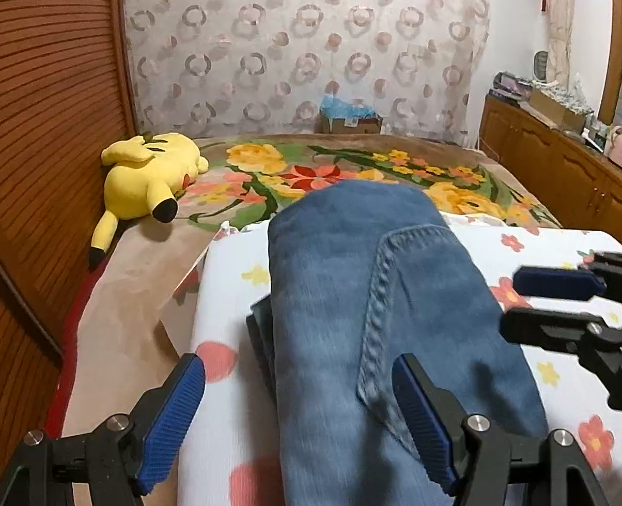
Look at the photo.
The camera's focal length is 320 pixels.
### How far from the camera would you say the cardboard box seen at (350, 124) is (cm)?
I'd estimate 165.5 centimeters.

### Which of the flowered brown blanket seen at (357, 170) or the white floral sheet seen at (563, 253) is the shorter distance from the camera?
the white floral sheet

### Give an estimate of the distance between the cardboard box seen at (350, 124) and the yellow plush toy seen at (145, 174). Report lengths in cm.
I get 126.9 centimeters.

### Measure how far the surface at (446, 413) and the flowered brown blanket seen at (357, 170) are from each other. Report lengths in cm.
The distance is about 102.4 centimeters.

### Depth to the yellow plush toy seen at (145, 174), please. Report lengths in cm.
Its depth is about 66.4 centimeters.

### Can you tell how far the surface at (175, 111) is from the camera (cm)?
Roughly 165.3 centimeters from the viewpoint.

